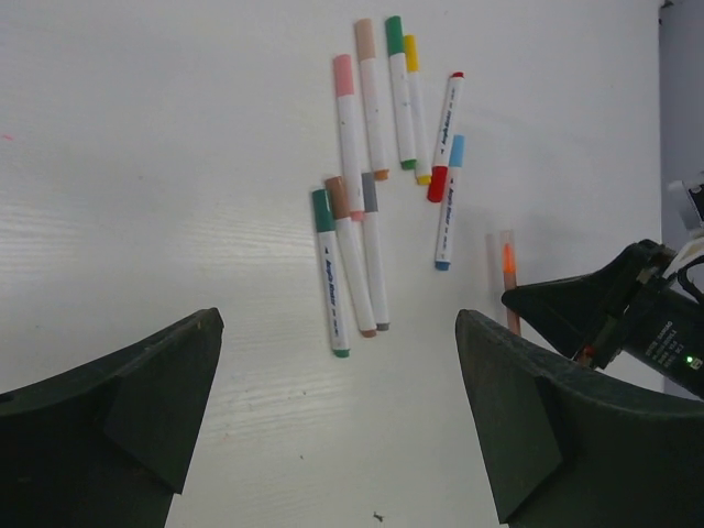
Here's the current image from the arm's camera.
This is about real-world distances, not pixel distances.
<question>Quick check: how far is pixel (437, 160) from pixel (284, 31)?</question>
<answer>15.8 cm</answer>
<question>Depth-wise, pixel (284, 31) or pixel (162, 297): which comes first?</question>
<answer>Pixel (162, 297)</answer>
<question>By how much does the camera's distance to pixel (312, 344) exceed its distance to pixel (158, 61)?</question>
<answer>5.5 cm</answer>
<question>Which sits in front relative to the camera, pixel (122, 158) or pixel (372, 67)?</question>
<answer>Pixel (122, 158)</answer>
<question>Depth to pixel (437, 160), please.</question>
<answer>37.1 cm</answer>
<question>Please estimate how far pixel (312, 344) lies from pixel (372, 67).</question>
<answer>21.2 cm</answer>
